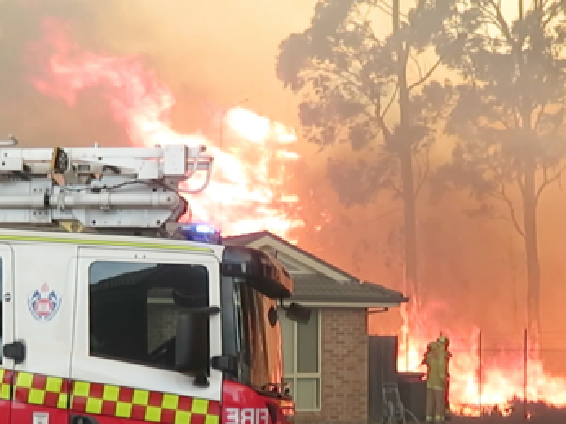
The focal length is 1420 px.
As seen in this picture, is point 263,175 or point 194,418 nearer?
point 194,418

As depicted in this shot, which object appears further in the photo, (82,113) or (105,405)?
(82,113)

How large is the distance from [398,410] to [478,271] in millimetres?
30160

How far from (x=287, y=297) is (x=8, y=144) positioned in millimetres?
2224

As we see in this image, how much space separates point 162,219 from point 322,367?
22028 millimetres

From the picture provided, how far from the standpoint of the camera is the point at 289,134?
5624 centimetres

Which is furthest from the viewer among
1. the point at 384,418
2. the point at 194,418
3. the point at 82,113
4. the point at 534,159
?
the point at 534,159

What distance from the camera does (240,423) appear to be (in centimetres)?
897

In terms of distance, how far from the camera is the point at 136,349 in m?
9.09

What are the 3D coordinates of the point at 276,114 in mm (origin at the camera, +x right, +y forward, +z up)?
(-254, 57876, 3921)

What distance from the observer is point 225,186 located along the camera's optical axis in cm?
4447

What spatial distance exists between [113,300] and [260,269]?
3.14 ft

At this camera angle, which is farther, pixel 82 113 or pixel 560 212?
pixel 560 212

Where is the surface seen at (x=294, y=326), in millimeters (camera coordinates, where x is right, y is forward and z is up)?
(252, 31486, -2546)

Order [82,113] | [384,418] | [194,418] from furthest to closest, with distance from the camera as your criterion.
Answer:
[82,113], [384,418], [194,418]

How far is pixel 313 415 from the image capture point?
1223 inches

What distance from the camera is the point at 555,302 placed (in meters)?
64.1

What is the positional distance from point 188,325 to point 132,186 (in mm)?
1396

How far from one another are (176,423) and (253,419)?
19.0 inches

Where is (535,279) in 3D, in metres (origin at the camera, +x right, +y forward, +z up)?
(9.78, 54.60, -2.61)

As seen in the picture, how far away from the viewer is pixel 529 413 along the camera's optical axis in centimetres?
3524

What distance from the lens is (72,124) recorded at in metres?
46.4

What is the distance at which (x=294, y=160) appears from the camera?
58.7 metres
